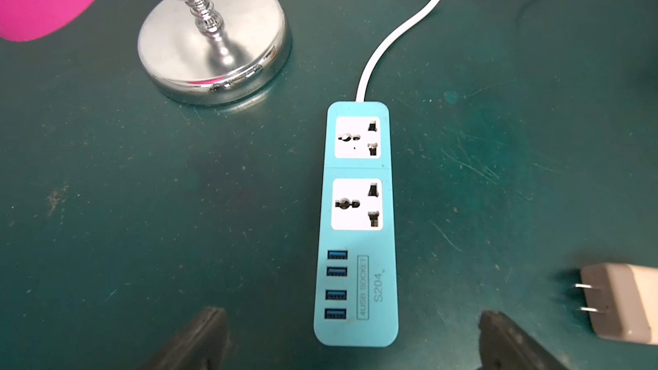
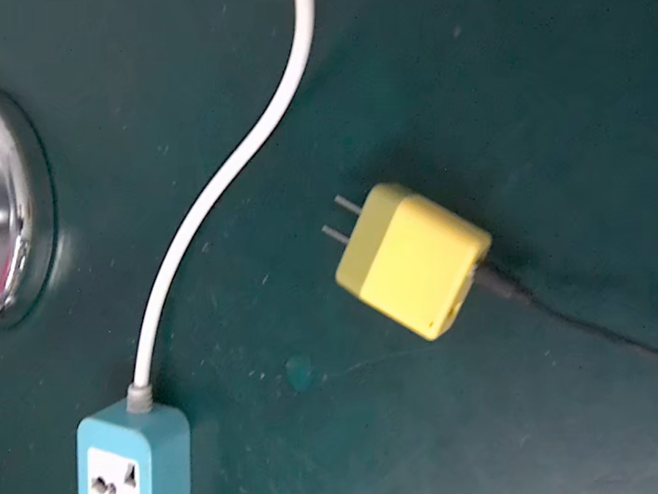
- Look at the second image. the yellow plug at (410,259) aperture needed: 0.05 m
